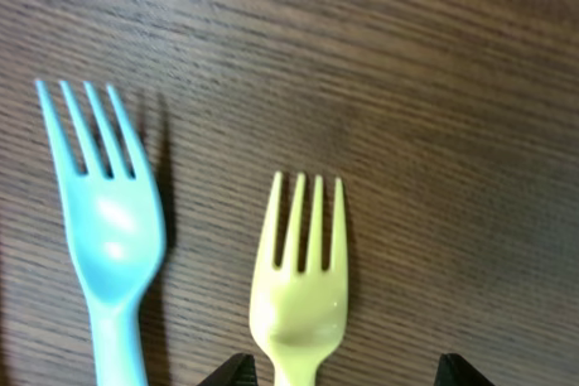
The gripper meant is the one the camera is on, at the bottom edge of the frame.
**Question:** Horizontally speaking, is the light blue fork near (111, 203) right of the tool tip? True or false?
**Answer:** false

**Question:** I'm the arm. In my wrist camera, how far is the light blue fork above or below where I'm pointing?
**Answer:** 32 millimeters up

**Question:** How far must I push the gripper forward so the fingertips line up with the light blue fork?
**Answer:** 26 millimeters

